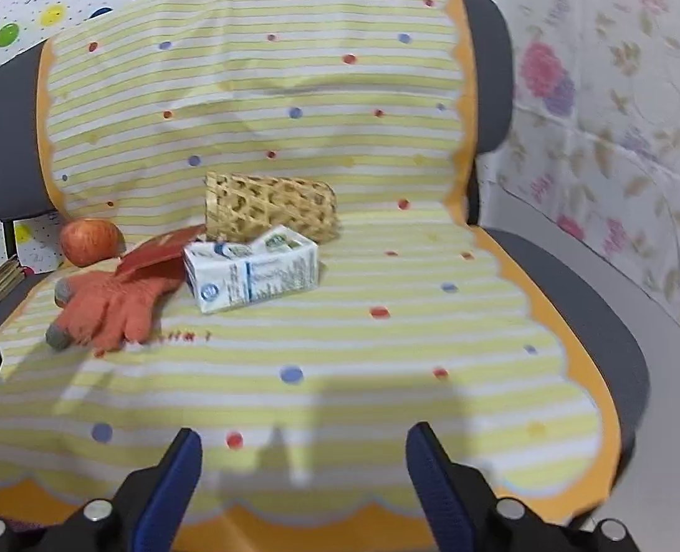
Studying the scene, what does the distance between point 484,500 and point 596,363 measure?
0.236 metres

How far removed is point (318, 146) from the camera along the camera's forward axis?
458 millimetres

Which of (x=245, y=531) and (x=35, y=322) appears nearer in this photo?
(x=245, y=531)

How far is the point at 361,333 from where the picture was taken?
11.31 inches

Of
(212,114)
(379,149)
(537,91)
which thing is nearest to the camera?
(212,114)

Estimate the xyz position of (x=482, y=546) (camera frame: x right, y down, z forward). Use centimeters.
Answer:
(3.1, 5.3, 6.0)

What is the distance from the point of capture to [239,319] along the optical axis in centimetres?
29.6

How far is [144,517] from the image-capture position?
62 millimetres

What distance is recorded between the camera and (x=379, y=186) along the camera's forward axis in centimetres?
49.7

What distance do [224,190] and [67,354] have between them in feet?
0.686

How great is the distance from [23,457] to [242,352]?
0.599 ft

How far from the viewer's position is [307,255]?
325mm

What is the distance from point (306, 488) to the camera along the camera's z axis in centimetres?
18.5

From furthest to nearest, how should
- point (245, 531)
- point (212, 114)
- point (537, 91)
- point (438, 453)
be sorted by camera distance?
point (537, 91), point (212, 114), point (245, 531), point (438, 453)

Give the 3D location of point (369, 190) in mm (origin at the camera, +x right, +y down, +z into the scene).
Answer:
(40, -113, 500)

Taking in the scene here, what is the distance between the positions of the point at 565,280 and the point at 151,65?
52.0 cm

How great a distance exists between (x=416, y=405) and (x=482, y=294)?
148 millimetres

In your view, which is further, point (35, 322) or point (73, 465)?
point (35, 322)

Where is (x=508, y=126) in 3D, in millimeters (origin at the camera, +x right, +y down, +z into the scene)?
(227, -207, 456)

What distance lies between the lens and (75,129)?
1.294 ft

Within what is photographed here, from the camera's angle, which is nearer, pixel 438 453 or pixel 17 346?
pixel 438 453

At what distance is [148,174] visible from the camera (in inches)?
17.03

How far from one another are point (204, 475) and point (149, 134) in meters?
0.397
